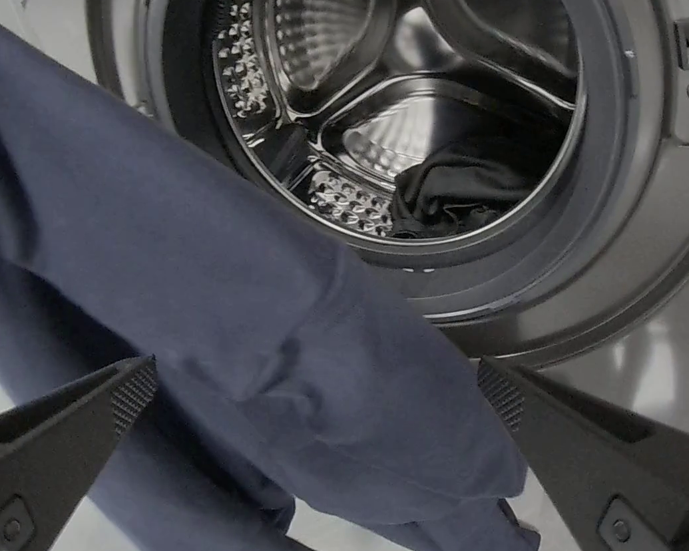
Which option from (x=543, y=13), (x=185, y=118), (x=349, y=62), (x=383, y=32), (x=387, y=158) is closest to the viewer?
(x=185, y=118)

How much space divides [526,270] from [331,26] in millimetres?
410

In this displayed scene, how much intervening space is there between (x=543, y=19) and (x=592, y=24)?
11.53 inches

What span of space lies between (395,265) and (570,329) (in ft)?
0.512

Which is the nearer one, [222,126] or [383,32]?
[222,126]

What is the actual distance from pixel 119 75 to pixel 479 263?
0.341 m

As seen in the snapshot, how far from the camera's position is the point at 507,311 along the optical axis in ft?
0.775

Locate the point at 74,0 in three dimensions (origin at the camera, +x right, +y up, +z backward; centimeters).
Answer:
(-22.6, 21.7, -17.3)

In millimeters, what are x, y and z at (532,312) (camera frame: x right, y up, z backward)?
(128, -30, -227)

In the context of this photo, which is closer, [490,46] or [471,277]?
[471,277]

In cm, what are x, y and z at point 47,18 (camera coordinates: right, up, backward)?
(-29.0, 23.2, -19.7)

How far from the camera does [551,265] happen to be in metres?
0.194

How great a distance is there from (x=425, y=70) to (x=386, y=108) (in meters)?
0.084

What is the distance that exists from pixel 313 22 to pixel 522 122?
12.70 inches

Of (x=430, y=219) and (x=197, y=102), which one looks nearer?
(x=197, y=102)

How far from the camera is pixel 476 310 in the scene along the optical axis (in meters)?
0.244

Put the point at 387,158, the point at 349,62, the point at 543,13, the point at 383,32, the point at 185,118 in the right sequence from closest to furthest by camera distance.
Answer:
the point at 185,118 → the point at 543,13 → the point at 383,32 → the point at 349,62 → the point at 387,158

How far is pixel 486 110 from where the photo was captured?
39.5 centimetres

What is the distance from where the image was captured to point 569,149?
20.0 cm

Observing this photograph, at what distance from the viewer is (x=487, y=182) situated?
11.87 inches

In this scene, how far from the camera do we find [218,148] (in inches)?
11.56

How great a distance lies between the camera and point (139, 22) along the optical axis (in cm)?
18.2

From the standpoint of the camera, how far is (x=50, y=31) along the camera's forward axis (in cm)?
20.9
